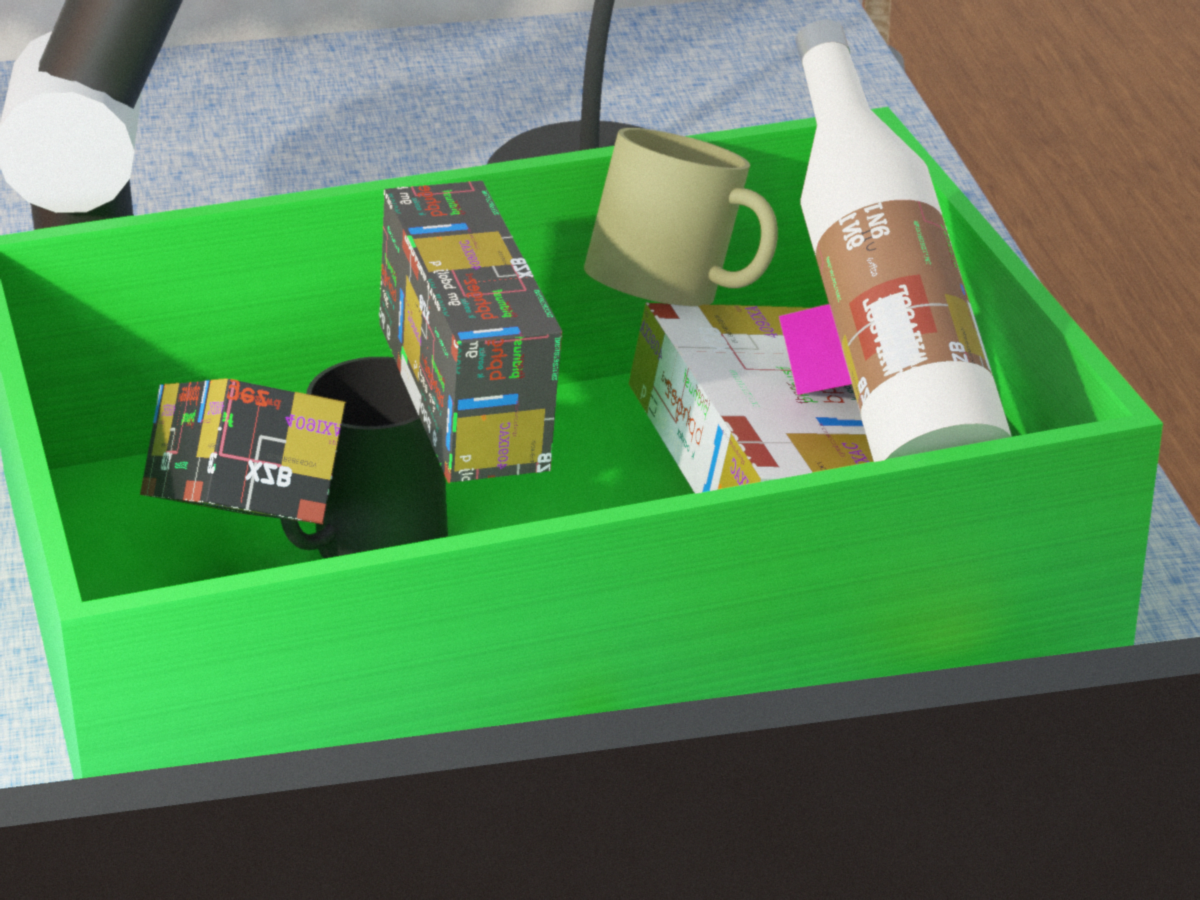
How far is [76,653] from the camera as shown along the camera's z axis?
4.544ft

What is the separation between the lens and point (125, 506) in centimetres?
174.5

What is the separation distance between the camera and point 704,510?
1.455m

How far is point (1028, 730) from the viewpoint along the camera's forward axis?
0.985 meters

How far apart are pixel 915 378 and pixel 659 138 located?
0.326m

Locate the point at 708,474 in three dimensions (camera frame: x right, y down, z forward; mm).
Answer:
(63, 14, 1619)

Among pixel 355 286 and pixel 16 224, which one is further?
pixel 16 224

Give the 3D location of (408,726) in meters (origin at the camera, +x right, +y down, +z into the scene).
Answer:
(-0.102, 0.147, 1.474)

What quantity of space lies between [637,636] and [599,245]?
33.0 centimetres

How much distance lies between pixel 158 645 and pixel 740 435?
0.373 m

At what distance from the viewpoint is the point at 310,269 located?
175.7 centimetres

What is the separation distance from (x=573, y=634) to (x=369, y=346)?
1.283ft

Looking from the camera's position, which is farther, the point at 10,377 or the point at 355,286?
the point at 355,286

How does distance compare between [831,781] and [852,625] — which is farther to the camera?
[852,625]

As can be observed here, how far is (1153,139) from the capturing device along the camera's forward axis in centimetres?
387.2

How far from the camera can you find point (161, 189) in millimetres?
2098

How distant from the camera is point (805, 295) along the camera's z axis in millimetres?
1882
